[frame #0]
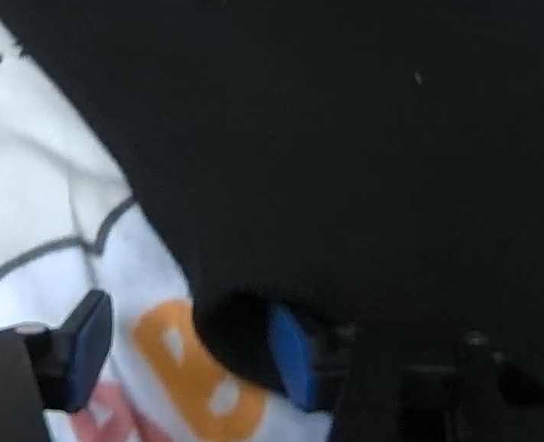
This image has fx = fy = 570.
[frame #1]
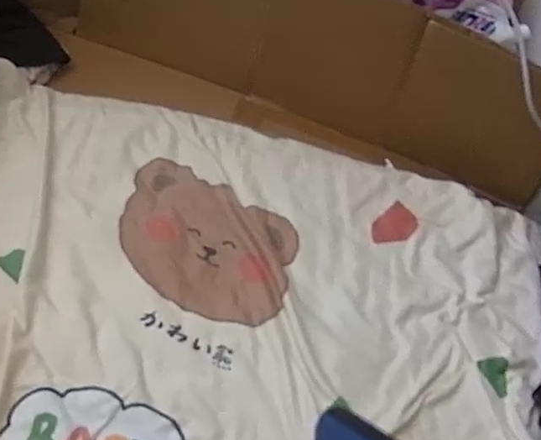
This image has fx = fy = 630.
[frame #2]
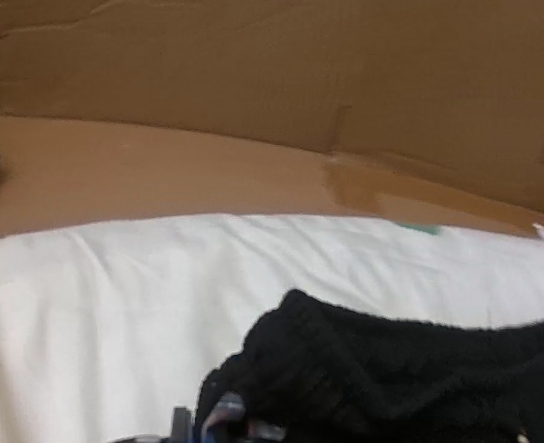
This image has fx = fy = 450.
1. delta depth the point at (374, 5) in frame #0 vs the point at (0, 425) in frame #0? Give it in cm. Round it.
The point at (374, 5) in frame #0 is farther by 16 cm.
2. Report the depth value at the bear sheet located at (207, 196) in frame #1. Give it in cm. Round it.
The bear sheet located at (207, 196) in frame #1 sits about 75 cm away.
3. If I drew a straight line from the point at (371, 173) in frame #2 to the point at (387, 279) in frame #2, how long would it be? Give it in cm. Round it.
Straight line: 14 cm.
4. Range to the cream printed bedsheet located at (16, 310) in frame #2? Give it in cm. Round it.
The depth is 20 cm.
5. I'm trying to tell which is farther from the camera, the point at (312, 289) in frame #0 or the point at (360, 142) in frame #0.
The point at (360, 142) in frame #0, it's more distant.
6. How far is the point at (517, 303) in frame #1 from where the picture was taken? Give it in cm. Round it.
Roughly 76 cm from the viewpoint.
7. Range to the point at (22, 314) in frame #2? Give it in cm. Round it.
20 cm or so.
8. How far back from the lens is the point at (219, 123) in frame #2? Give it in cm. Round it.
Looks like 39 cm.
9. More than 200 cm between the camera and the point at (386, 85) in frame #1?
No.
